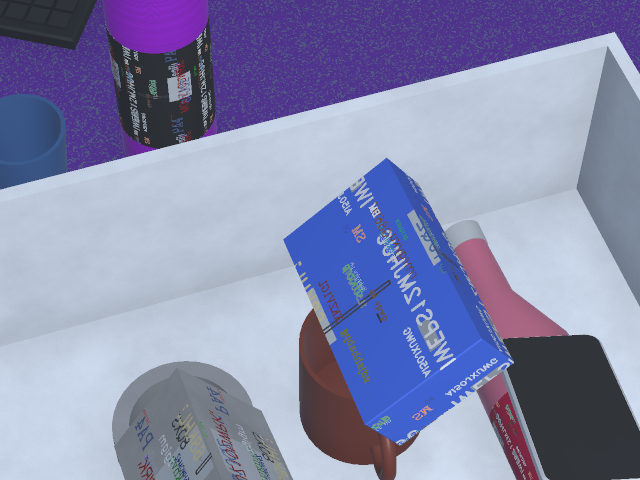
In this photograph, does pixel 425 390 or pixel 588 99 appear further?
pixel 588 99

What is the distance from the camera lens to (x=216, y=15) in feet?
4.64

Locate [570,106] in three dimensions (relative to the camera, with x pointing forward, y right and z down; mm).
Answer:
(1213, 184, -98)

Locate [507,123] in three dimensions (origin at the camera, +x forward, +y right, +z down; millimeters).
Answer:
(1204, 137, -85)

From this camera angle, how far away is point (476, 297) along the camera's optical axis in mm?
1056

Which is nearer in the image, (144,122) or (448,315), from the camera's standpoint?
(448,315)

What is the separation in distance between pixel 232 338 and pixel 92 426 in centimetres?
12.3

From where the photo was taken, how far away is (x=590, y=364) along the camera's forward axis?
3.632 feet

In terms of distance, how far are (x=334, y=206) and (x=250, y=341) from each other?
15.7 centimetres

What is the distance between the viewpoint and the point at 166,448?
3.401 ft

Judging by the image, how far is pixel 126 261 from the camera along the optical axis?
118.4 centimetres

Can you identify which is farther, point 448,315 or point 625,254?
point 625,254

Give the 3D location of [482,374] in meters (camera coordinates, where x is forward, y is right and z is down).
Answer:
(1.024, 0.101, 0.083)

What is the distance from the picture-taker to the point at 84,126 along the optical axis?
4.403ft

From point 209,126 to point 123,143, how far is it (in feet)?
0.25

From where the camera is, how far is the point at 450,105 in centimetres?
116.4

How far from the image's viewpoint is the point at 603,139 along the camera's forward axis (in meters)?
1.22

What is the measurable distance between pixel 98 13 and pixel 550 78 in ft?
1.42

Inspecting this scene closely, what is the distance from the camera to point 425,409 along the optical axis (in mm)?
1030

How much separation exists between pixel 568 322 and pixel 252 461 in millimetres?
315

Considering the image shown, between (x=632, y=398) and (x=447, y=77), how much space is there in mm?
269
